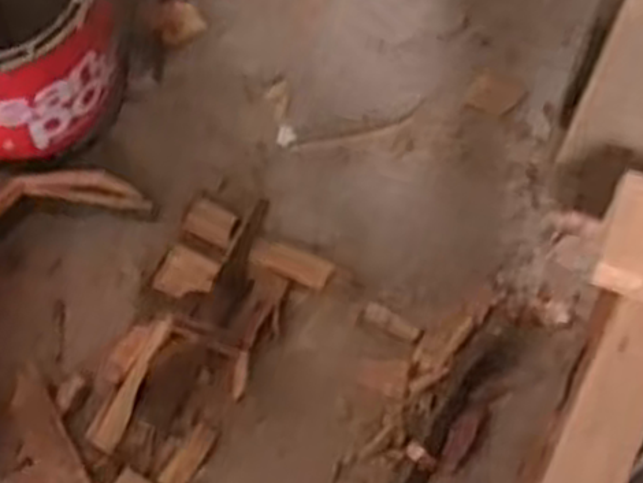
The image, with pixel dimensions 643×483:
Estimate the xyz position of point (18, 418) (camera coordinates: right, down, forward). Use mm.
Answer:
(-194, 113, 670)

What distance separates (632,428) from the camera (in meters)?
0.530

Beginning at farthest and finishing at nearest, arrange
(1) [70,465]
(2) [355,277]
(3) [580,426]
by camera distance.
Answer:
(2) [355,277] → (1) [70,465] → (3) [580,426]

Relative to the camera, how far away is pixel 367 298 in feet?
2.365

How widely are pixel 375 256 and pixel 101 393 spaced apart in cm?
20.7

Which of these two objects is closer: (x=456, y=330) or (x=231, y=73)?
(x=456, y=330)

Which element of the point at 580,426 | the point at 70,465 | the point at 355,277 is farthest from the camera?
the point at 355,277

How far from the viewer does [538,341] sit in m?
0.710

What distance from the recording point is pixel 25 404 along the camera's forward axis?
0.675 metres

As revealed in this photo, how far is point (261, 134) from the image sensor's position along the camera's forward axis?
30.69 inches

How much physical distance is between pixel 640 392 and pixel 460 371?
0.177 m

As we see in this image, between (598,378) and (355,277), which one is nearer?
(598,378)

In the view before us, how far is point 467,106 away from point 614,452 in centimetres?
33.6

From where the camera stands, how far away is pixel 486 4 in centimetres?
83.1

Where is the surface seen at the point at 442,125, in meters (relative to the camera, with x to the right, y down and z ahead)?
(0.089, -0.086, 0.784)

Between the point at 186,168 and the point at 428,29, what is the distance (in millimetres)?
221

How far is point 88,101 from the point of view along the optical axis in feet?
2.299

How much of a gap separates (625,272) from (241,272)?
10.92 inches

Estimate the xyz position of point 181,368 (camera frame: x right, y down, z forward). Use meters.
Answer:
(-0.092, 0.083, 0.688)

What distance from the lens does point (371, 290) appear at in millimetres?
723

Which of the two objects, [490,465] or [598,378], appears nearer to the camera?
[598,378]

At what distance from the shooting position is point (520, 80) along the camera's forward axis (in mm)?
801

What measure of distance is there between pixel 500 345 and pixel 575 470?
188mm
